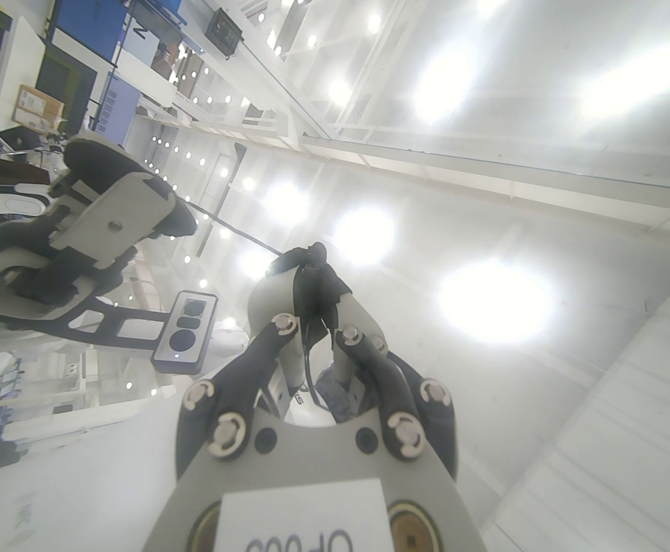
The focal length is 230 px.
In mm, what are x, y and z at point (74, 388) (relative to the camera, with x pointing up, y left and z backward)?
(-2556, 5547, -5230)

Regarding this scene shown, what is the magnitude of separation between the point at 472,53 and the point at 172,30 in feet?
16.363

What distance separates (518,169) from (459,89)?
4.852ft

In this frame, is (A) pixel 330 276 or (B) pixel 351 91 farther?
(B) pixel 351 91

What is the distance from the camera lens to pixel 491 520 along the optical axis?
3648mm

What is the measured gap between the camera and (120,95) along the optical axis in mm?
4901

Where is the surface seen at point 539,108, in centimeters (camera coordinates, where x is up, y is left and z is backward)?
(196.5, -257.5, -276.6)

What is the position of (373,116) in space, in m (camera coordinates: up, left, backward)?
(2.888, -0.939, -4.268)

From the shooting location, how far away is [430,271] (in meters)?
3.929

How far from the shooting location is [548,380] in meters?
3.143

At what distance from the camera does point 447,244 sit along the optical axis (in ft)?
12.362

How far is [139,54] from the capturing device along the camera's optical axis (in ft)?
15.774

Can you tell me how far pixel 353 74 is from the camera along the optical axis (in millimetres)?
4390

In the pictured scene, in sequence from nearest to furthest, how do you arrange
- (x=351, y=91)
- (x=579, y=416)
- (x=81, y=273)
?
(x=81, y=273) → (x=579, y=416) → (x=351, y=91)

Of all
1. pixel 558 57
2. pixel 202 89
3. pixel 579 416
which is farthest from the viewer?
pixel 202 89

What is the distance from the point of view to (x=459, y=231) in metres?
3.660

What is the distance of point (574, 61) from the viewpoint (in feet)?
8.254

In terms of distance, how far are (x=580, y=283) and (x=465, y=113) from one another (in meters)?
2.700

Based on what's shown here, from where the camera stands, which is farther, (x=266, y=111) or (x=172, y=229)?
(x=266, y=111)

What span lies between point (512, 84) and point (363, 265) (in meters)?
3.180

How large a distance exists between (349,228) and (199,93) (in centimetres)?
562.9

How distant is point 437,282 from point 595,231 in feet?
6.061

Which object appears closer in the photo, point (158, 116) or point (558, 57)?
point (558, 57)
